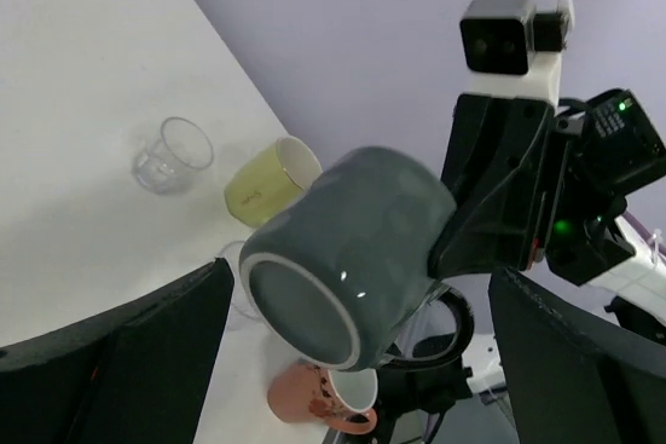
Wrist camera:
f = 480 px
Input: From the camera, how far is the handle at pixel (357, 428)?
[a] 34.0cm [b] 53.8cm
Output: [b]
Input: Distance from the end of the fingers to the mug at pixel (308, 392), please.
[a] 67.2cm [b] 37.4cm
Output: [b]
Input: In this wrist-cam shot, is the handle at pixel (357, 428) on the left or the right side of the fingers?
[a] right [b] left
Output: [b]
